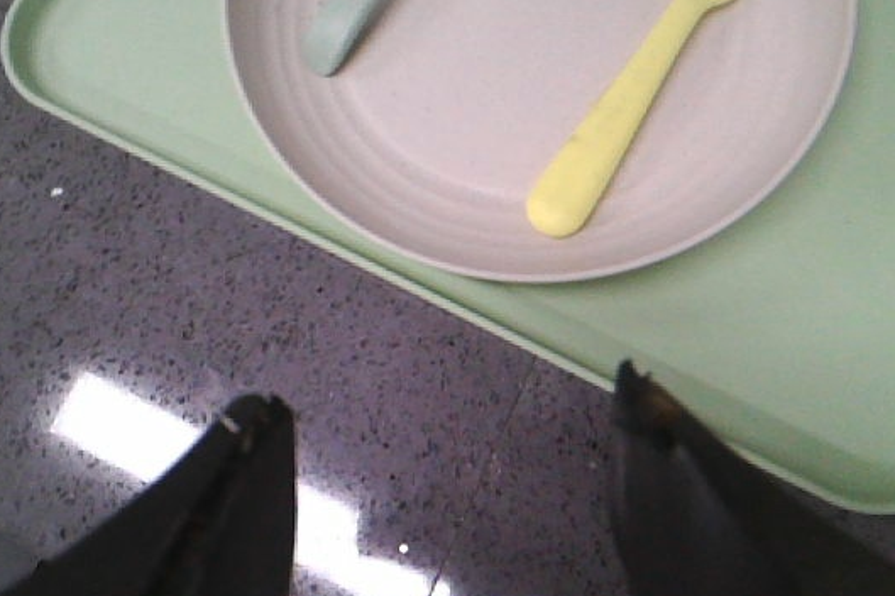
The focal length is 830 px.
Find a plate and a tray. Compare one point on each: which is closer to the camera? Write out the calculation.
Plate: pixel (525, 5), depth ≈ 32.9 cm
Tray: pixel (814, 331), depth ≈ 28.8 cm
Compare the depths: 28.8 < 32.9
Closer: tray
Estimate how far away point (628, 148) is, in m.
0.31
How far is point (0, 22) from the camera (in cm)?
34.4
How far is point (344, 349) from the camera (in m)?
0.30
